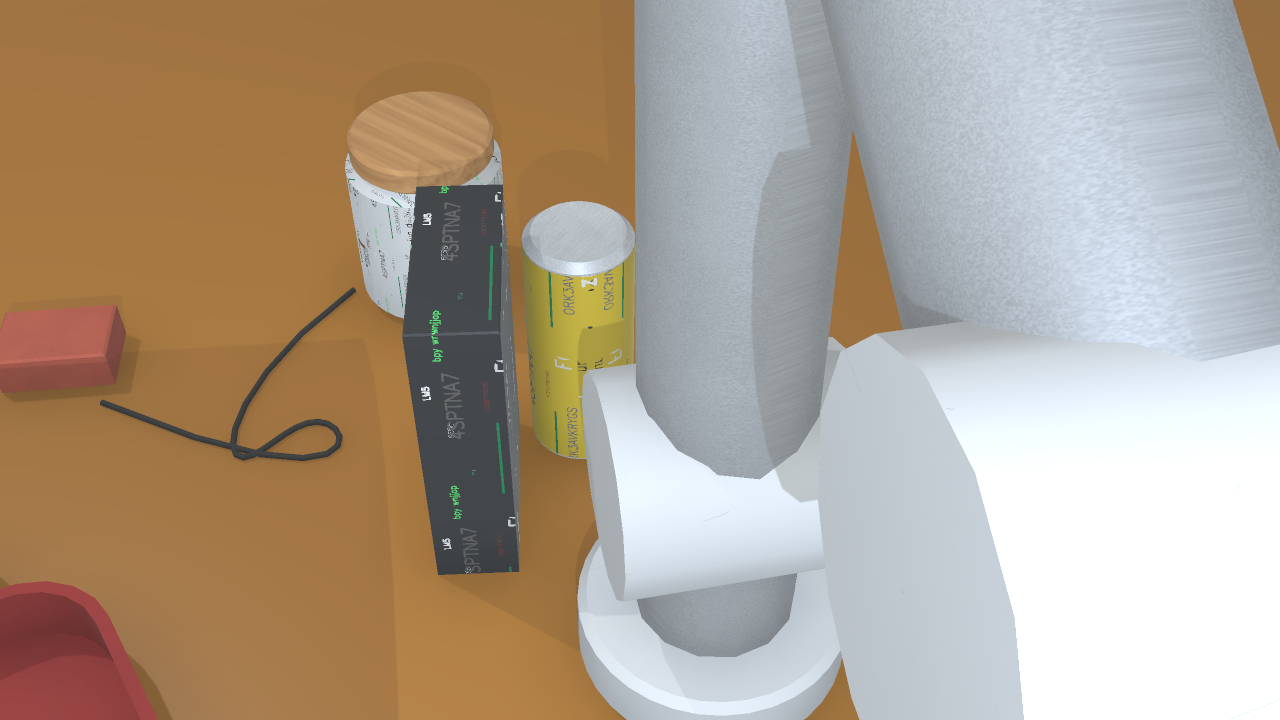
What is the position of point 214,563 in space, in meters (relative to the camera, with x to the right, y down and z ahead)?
(-0.206, 0.098, 0.654)

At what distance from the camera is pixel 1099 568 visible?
189 millimetres

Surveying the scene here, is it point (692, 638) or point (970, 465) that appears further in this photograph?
point (692, 638)

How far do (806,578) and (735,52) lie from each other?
29.4 cm

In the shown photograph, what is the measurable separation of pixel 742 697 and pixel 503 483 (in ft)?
0.462

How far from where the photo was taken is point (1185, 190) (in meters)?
0.216

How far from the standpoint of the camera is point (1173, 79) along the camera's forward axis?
0.220 meters

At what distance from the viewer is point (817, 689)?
23.01 inches

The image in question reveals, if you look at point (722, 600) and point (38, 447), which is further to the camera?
point (38, 447)

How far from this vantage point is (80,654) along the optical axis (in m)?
0.613

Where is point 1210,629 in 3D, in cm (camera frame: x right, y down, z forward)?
(8.0, 3.8, 19.0)

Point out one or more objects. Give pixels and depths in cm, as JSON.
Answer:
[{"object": "block", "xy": [60, 348], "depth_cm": 72.4}, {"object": "box", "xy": [464, 376], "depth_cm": 55.7}]

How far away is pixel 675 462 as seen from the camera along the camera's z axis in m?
0.498

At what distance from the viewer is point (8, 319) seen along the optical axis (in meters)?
0.740

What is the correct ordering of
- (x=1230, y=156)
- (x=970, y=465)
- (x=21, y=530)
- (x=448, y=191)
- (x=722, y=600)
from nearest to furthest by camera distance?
(x=970, y=465) → (x=1230, y=156) → (x=722, y=600) → (x=448, y=191) → (x=21, y=530)

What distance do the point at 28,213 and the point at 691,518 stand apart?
549mm

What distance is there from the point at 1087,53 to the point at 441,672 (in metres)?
0.466

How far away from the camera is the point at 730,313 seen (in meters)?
0.450
